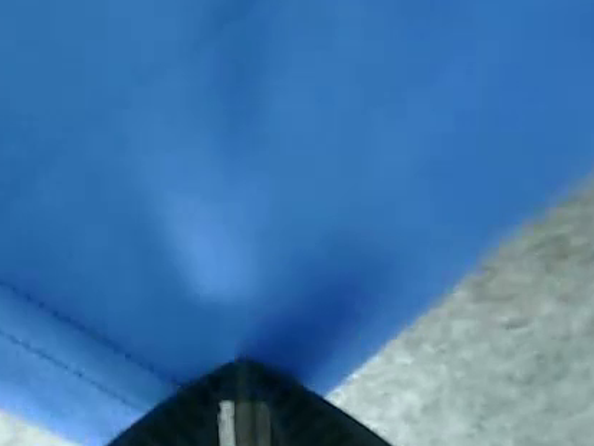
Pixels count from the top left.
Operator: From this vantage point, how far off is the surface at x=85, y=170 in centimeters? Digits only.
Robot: 10.8
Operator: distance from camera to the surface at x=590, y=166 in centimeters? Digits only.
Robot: 12.6
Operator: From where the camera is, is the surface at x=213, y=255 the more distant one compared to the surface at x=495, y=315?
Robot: No
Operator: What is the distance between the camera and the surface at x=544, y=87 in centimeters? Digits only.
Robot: 11.5
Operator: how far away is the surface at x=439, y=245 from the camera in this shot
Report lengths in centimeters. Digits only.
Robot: 12.9
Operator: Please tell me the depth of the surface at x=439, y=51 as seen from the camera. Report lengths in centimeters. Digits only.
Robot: 10.9
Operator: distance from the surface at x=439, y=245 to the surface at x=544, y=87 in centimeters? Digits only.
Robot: 3.4
